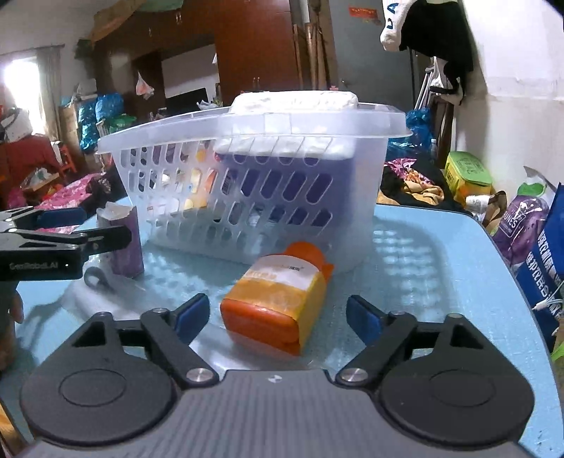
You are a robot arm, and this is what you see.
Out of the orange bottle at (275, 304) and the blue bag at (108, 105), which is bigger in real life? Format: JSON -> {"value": "blue bag"}
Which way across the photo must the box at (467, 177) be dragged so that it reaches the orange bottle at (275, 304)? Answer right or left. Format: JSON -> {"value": "left"}
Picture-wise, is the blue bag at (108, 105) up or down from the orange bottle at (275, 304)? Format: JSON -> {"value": "up"}
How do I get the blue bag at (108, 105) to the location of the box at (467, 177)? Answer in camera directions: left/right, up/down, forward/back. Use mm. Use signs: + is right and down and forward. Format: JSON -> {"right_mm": 2732, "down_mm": 1269, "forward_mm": -1485}
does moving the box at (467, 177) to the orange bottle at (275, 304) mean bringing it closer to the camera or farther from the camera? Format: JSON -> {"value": "closer"}
